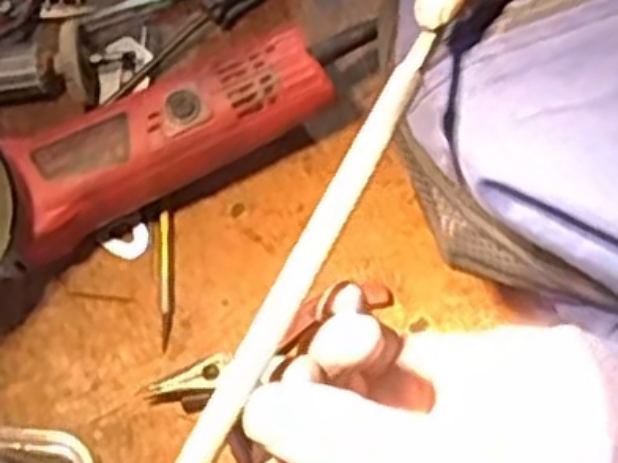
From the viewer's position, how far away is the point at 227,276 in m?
0.610

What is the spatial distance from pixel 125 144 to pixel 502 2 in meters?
0.276

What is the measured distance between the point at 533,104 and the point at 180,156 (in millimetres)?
273

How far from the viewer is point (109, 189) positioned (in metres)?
0.561

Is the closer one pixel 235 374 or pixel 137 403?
pixel 235 374

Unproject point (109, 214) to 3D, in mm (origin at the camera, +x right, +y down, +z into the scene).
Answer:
(-110, -9, 575)

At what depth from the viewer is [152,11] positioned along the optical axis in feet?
2.104

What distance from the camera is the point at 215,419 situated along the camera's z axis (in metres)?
0.301

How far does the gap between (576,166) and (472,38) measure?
55mm

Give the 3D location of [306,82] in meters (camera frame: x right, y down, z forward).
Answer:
(-0.001, -0.083, 0.575)

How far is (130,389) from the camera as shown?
59.1 centimetres

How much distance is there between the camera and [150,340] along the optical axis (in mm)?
596

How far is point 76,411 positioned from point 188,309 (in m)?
0.084

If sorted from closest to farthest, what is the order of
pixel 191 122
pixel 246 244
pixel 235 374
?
pixel 235 374 < pixel 191 122 < pixel 246 244

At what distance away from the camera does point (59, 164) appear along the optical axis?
0.554 meters

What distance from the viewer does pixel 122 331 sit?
0.595m

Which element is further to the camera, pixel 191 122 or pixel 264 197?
pixel 264 197

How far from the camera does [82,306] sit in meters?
0.599

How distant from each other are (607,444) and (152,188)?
12.76 inches

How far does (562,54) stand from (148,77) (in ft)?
1.173

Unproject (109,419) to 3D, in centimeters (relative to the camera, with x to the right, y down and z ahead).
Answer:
(-11.1, 10.5, 58.7)

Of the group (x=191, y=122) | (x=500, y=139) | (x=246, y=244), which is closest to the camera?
(x=500, y=139)

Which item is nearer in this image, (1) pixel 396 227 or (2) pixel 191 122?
(2) pixel 191 122
